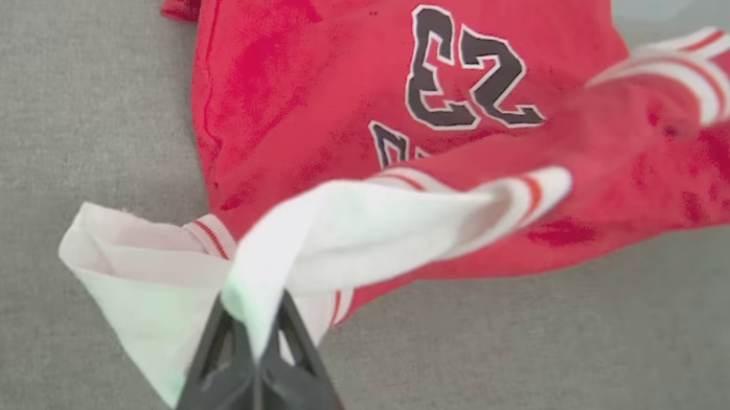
Of point (x=94, y=162) and point (x=51, y=308), nearest the camera position is point (x=51, y=308).
Between point (x=724, y=386) and point (x=414, y=351), the one that lies farther from the camera is point (x=724, y=386).
The distance from the camera to point (x=36, y=394) is 0.168 m.
Seen from the camera, point (x=442, y=326) lies at a depth of 0.234 m.
The distance between the lens and point (x=453, y=328) is 0.235 m.
